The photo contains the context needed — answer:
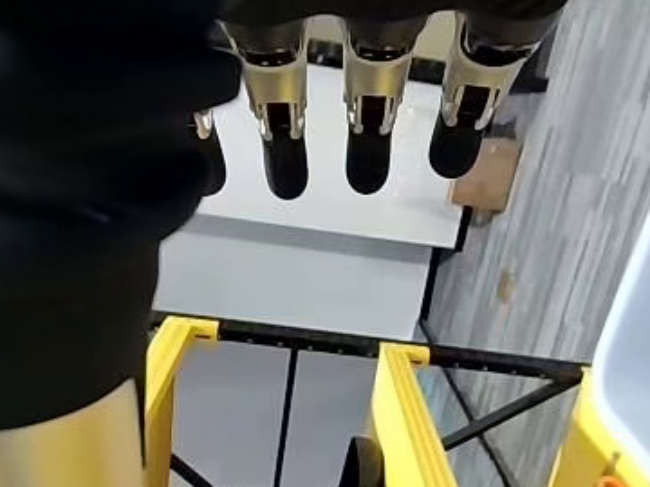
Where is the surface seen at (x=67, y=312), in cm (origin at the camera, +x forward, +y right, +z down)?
(5.9, -2.6, 0.7)

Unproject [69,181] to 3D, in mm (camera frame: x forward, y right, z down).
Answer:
(55, -24, -6)

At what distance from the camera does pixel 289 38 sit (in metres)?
0.133

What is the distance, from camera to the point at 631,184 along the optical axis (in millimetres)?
1065

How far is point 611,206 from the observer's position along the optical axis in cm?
112.2

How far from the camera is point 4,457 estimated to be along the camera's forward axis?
63 millimetres

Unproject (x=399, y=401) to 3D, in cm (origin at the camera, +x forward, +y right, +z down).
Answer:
(73.0, 9.9, 20.8)

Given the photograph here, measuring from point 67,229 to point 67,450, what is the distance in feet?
0.091

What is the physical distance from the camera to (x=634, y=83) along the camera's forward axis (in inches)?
42.87

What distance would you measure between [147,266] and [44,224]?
1.2 cm

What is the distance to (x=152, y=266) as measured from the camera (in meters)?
0.066

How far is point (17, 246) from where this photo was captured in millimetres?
53

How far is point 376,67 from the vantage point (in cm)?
14.9

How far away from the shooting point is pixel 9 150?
51 mm
